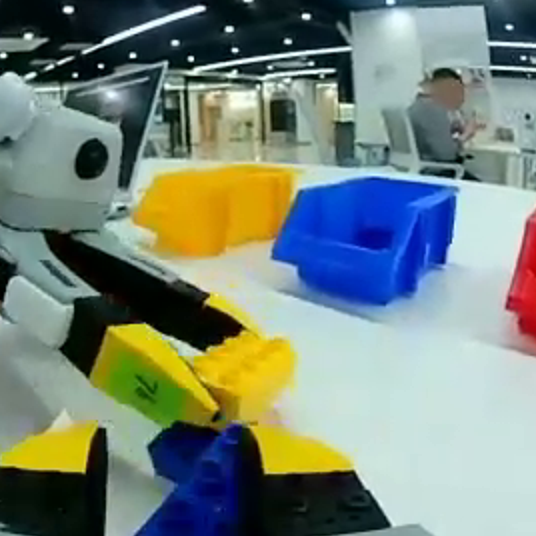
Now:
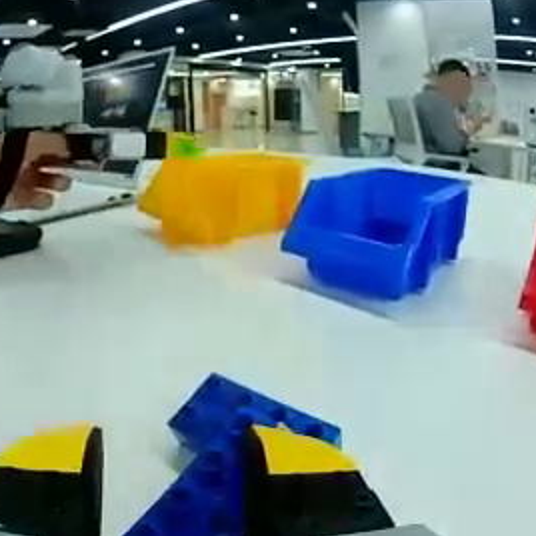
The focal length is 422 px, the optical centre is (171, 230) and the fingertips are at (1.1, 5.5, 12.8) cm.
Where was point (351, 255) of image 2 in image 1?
[339, 261]
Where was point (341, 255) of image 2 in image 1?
[329, 262]
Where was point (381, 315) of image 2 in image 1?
[370, 319]
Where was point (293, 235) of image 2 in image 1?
[282, 243]
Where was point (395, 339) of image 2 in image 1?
[384, 342]
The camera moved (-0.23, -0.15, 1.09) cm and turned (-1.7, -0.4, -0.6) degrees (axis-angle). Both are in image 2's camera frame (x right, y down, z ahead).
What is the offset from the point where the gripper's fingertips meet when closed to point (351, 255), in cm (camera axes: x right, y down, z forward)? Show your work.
Same point in image 1: (339, 261)
Lens distortion: too large to triangulate
Estimated depth ≈ 29.5 cm
Right of the camera ≈ 13.4 cm
Down from the camera ≈ 1.8 cm
From the fingertips = (right, down, depth) - fingertips = (13.4, 1.8, 29.5) - (1.1, 5.5, 12.8) = (12.3, -3.7, 16.7) cm
Between the fingers? no
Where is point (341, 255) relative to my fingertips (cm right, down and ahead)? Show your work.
Same point in image 1: (329, 262)
Lens distortion: small
Without the rotation = (329, 262) rotated by (1.7, 0.4, 0.6) degrees = (332, 251)
Disparity in x = 332 - 341 = -9 px, too small to triangulate
Estimated depth ≈ 30.1 cm
Right of the camera ≈ 12.8 cm
Down from the camera ≈ 1.8 cm
From the fingertips = (right, down, depth) - fingertips = (12.8, 1.8, 30.1) - (1.1, 5.5, 12.8) = (11.7, -3.7, 17.3) cm
Between the fingers? no
